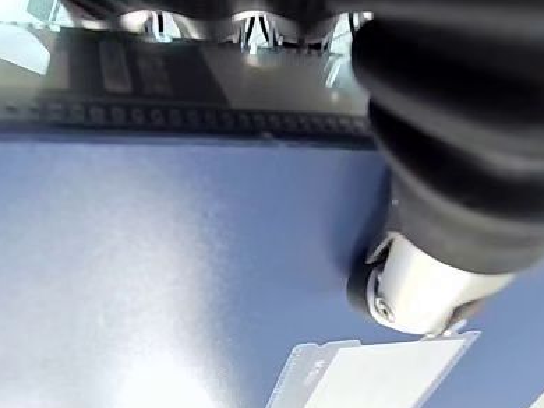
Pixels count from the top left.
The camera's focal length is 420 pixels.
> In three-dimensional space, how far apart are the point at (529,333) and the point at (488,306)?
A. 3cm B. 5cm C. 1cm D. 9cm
A. 3cm
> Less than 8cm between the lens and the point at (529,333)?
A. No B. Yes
A. No
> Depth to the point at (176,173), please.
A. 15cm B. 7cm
B. 7cm
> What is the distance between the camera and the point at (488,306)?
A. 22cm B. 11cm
B. 11cm
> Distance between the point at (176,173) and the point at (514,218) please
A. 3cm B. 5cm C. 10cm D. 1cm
B. 5cm
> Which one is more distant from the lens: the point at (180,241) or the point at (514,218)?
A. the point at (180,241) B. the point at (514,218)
A. the point at (180,241)
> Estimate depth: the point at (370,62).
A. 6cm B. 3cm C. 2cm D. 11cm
A. 6cm
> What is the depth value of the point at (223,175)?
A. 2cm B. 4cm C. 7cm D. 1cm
C. 7cm
